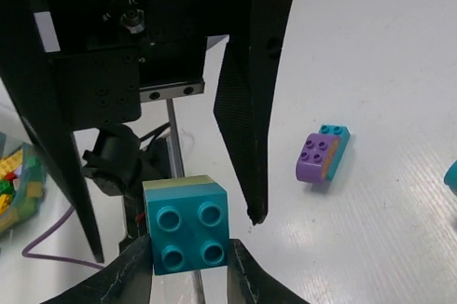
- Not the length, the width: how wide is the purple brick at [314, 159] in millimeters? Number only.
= 34
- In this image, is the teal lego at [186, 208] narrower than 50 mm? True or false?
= true
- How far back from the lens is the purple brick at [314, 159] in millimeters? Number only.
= 408
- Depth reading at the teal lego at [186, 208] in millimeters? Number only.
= 144
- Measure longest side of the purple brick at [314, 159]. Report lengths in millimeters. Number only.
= 57
